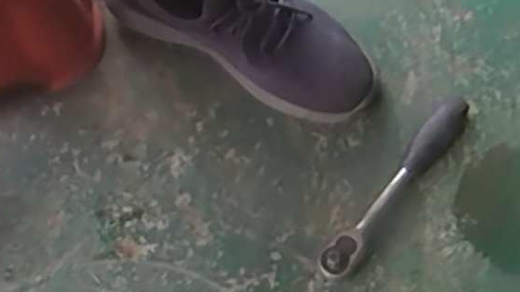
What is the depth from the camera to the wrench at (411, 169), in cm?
59.6
